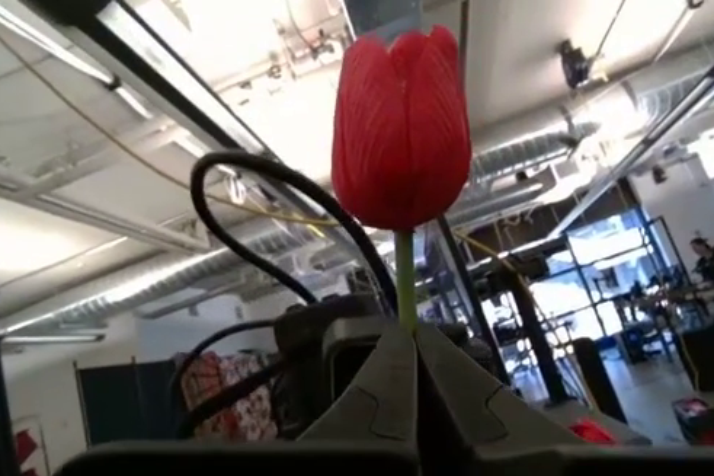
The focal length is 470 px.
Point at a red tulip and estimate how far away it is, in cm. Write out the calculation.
Pixel: (402, 123)
Opposite edges: (333, 127), (468, 127)
Apparent span = 468 − 333 = 135 px
Physical span ≈ 3.1 cm
Distance = focal length × physical span / apparent span = 470 × 3.1 / 135 = 10.8 cm
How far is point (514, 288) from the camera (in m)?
1.152
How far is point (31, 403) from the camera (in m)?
4.469
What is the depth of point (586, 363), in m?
2.745
